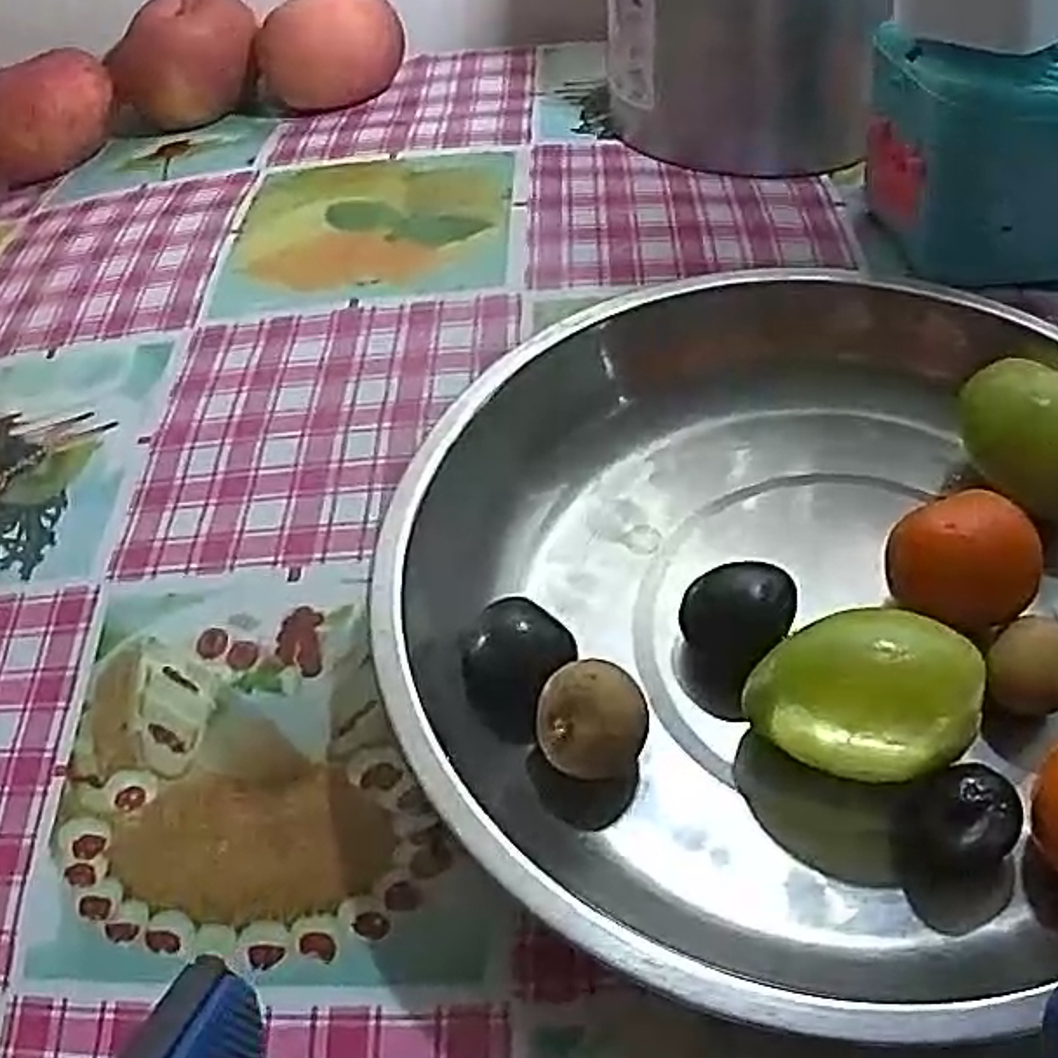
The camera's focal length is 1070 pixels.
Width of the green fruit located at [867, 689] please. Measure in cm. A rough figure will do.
about 5 centimeters

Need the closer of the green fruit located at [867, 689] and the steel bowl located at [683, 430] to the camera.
the green fruit

